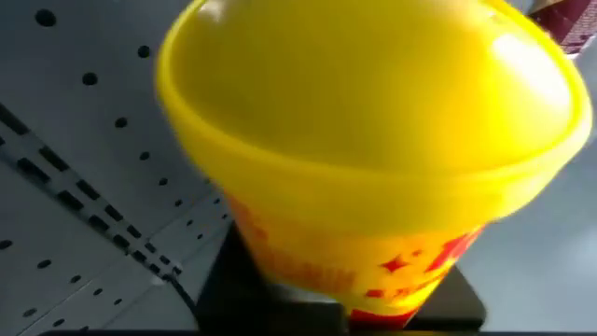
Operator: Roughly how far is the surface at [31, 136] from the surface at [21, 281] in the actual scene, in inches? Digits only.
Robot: 4
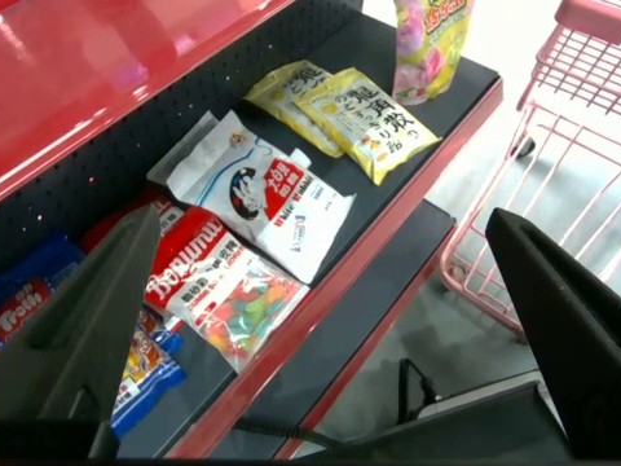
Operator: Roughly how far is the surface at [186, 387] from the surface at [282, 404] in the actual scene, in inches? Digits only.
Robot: 16
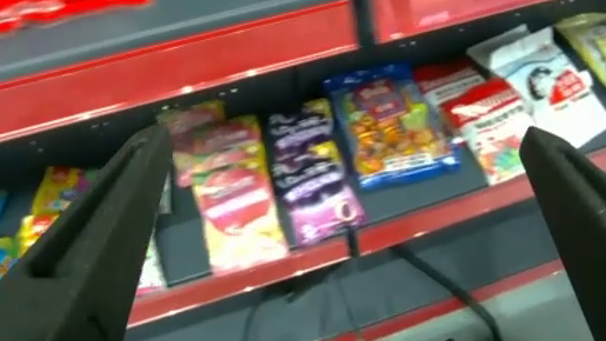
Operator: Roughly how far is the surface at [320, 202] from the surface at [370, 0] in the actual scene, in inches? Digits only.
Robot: 15
